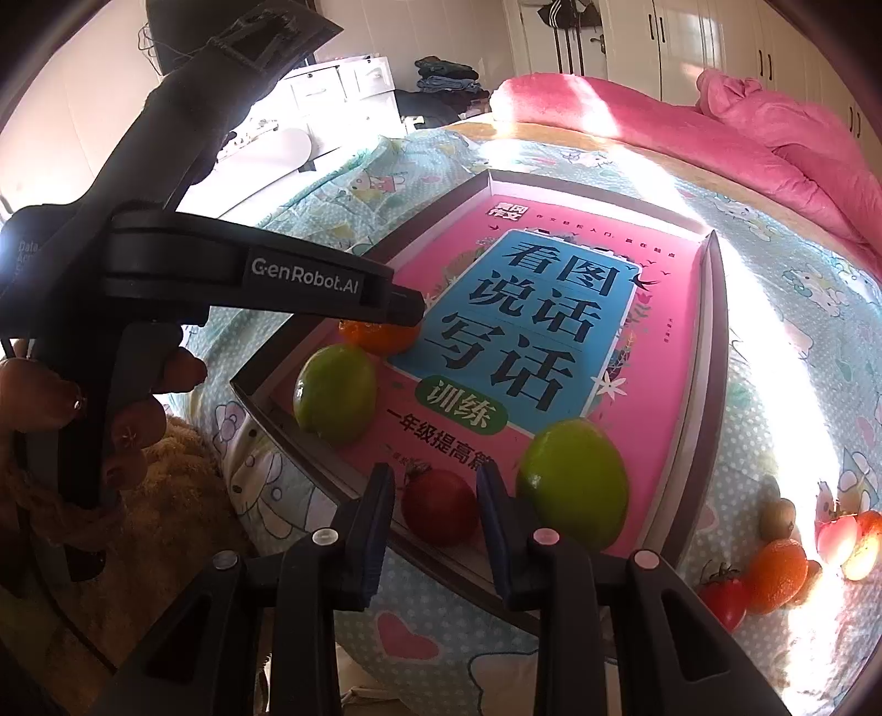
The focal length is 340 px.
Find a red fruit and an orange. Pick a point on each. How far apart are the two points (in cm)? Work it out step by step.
Red fruit: at (439, 508), depth: about 10.9 cm
Orange: at (381, 339), depth: about 17.1 cm
Difference across the image: about 7.1 cm
Depth difference = 17.1 - 10.9 = 6.2 cm
Straight-line distance = sqrt(difference across the image^2 + depth difference^2) = sqrt(7.1^2 + 6.2^2) = 9.4 cm
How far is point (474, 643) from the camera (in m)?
0.109
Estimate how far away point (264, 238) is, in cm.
6.3
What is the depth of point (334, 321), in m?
0.218
